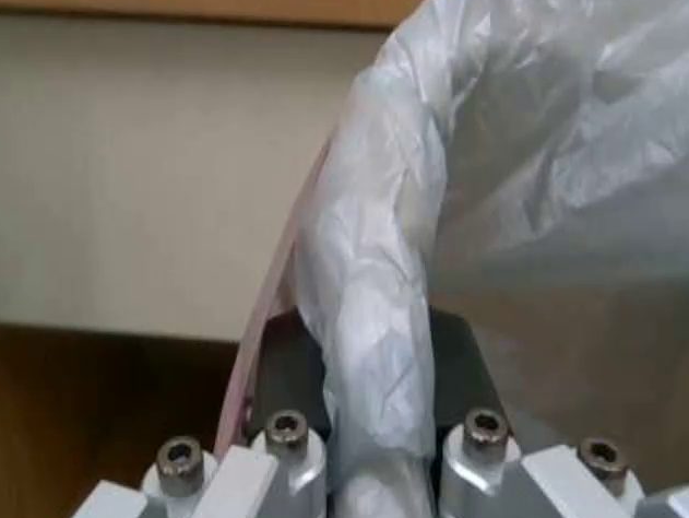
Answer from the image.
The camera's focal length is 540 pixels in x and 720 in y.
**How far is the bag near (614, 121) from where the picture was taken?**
It's 156 mm away.

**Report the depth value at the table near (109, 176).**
About 303 mm from the camera.

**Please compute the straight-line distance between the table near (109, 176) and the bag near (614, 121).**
257 mm or so.

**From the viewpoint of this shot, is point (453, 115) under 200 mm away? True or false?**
true

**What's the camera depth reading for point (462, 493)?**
The depth is 93 mm.

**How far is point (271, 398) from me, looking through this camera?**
I'd say 106 mm.

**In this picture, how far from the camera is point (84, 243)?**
Its depth is about 318 mm.

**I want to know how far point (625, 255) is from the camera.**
Close to 169 mm.

